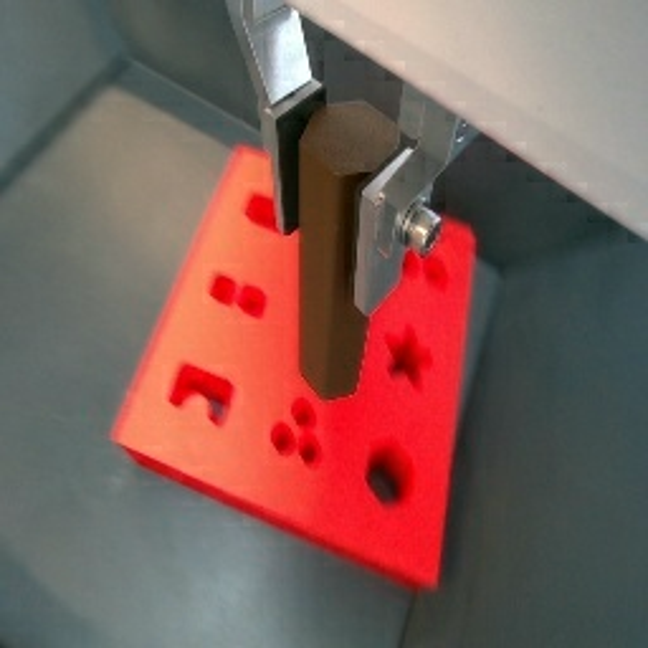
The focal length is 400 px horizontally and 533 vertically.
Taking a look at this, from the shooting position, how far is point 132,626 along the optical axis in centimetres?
27.4

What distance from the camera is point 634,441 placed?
24.7cm

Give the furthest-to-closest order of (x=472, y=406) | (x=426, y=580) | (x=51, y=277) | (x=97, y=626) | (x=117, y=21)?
(x=117, y=21), (x=51, y=277), (x=472, y=406), (x=97, y=626), (x=426, y=580)

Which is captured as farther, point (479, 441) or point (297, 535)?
point (479, 441)

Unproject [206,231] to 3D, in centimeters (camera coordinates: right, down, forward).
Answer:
(-9.5, -6.0, 34.1)

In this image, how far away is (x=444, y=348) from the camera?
31.5cm

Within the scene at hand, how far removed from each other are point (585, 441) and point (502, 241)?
17.4cm

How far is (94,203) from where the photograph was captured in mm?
407

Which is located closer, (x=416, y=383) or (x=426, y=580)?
(x=426, y=580)

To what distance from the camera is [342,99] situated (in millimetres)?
396

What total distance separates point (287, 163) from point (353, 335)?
0.195ft

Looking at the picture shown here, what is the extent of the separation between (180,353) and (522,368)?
277mm

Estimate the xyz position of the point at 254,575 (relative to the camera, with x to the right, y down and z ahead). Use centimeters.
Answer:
(-4.6, 14.0, 29.1)

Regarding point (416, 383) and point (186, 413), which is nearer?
point (186, 413)

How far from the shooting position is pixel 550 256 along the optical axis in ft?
1.215

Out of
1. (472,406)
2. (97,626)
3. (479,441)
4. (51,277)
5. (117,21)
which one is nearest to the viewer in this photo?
(97,626)

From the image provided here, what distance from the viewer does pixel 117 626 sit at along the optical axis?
10.77 inches

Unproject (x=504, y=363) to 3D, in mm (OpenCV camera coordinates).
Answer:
(165, 26, 344)

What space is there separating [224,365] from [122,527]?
0.121 metres

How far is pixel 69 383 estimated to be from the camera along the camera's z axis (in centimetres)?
33.5

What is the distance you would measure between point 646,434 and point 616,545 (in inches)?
2.33

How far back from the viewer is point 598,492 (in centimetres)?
24.5

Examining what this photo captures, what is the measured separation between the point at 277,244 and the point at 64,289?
20.6 centimetres
